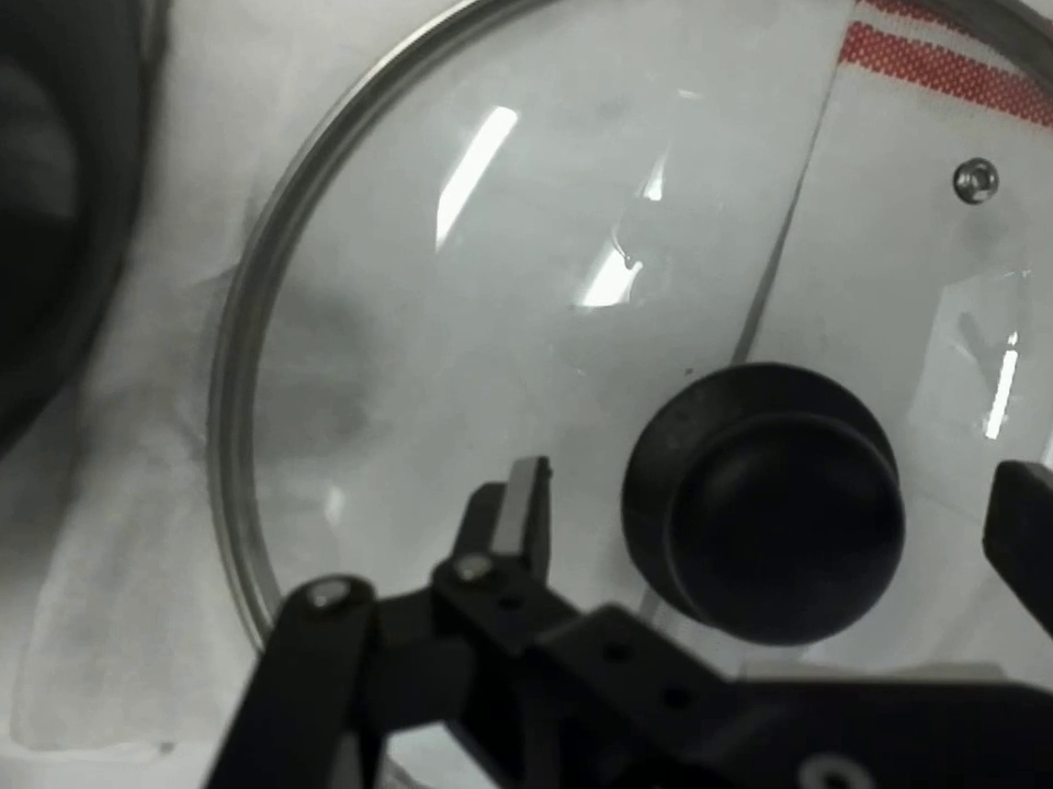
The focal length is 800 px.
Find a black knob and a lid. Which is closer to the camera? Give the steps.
Black knob: pixel (761, 489), depth ≈ 16.5 cm
Lid: pixel (742, 250), depth ≈ 20.1 cm
Depths: 16.5 < 20.1
Answer: black knob
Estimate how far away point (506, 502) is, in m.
0.136
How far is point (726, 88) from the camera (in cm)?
19.5
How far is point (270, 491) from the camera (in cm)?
20.6
